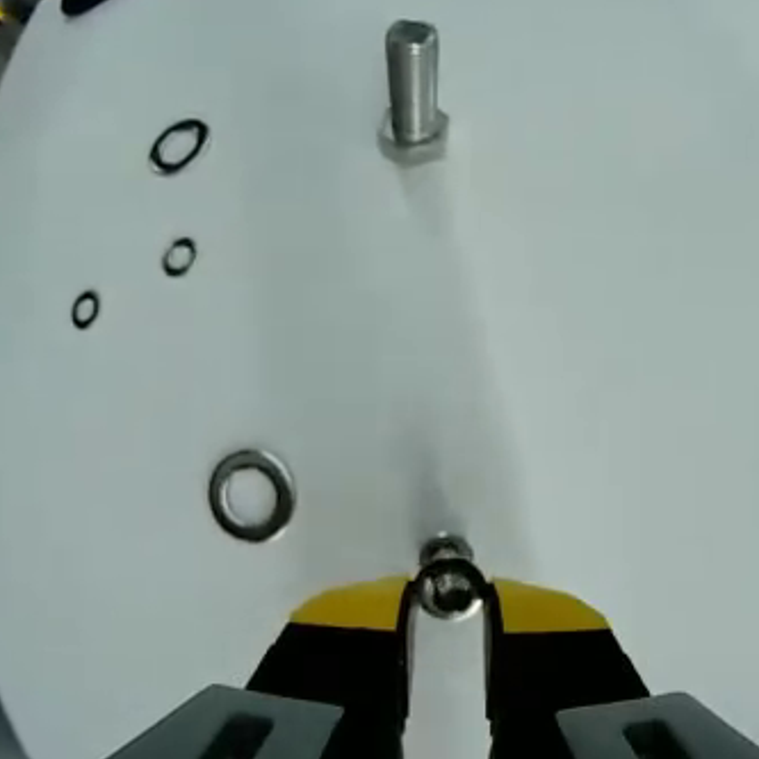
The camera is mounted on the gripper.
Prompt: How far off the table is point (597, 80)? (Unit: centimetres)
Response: 0.0 cm

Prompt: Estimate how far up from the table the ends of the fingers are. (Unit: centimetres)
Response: 4.4 cm

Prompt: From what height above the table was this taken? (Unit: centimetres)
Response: 17.9 cm

